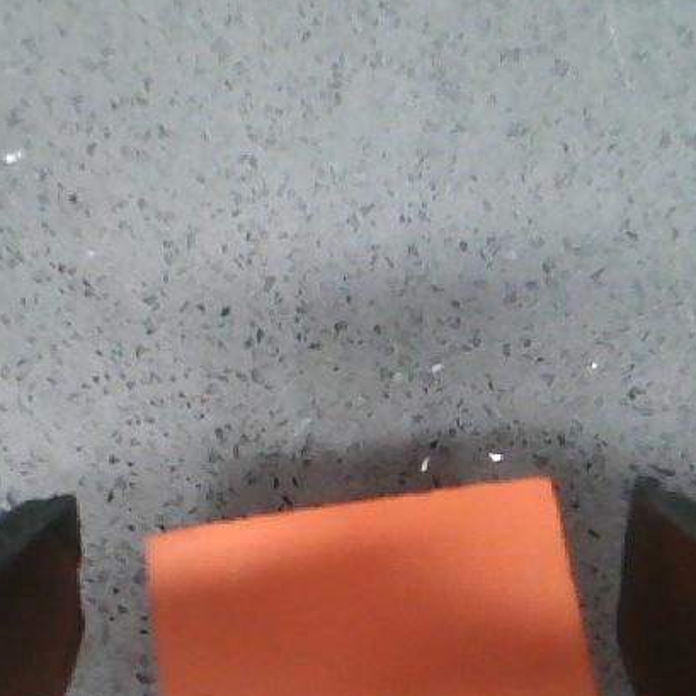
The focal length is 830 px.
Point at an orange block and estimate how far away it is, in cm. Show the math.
Position in the image: (385, 649)
Endpoints: (160, 682), (583, 639)
Span in pixels = √((583 - 160)² + (682 - 639)²) = 425 px
Real span ≈ 5.7 cm
Depth = focal length · real span / span in pixels = 830 · 5.7 / 425 = 11.1 cm
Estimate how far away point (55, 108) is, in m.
0.206
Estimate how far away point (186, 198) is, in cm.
20.0
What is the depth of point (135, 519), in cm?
17.5
